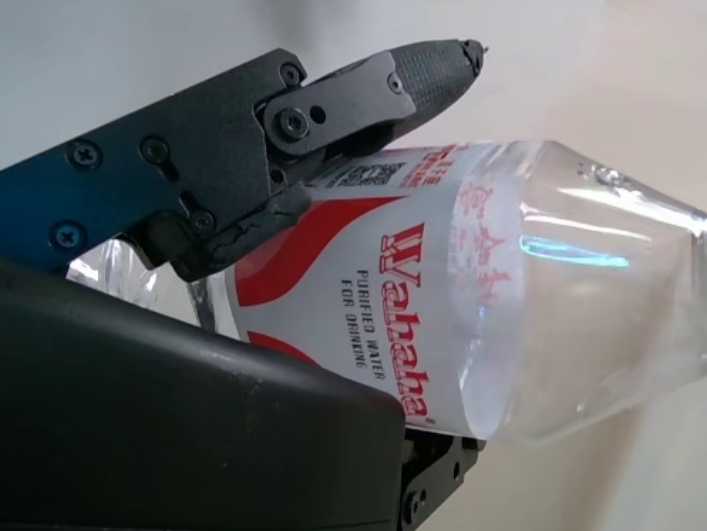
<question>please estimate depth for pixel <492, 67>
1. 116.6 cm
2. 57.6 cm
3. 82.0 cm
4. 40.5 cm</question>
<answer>2</answer>
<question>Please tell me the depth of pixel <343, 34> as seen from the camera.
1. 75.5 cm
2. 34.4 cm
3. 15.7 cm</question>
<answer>2</answer>
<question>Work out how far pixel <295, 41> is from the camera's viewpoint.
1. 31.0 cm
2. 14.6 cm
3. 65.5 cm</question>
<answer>1</answer>
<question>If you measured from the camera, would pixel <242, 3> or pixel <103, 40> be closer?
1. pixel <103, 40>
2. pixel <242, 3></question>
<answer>1</answer>
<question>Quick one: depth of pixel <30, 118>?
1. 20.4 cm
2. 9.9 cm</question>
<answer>1</answer>
